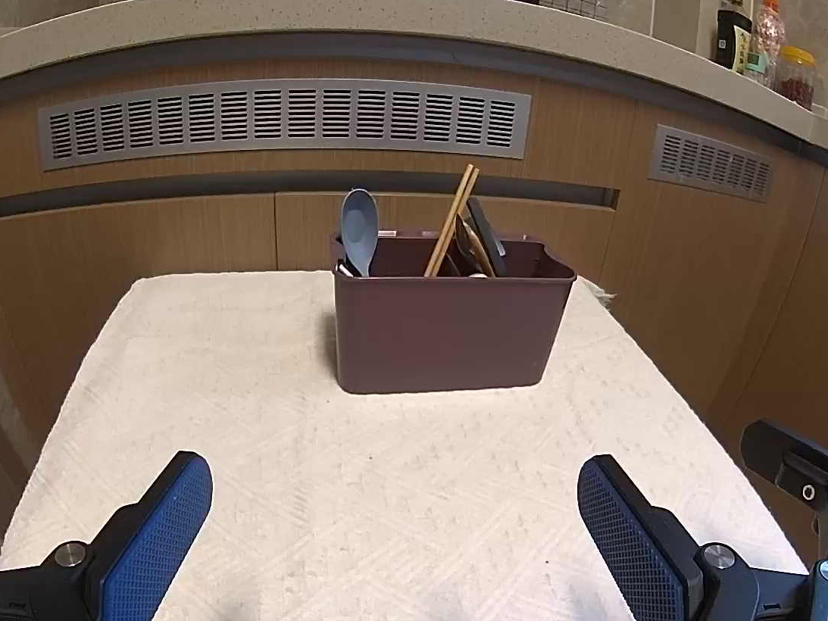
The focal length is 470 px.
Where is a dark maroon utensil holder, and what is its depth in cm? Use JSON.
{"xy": [410, 333], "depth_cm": 34.4}
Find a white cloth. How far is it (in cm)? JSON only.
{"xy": [392, 606], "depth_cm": 21.8}
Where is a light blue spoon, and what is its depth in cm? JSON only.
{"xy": [359, 210], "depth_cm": 36.4}
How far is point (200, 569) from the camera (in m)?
0.224
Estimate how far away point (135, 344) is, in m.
0.394
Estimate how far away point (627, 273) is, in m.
0.622
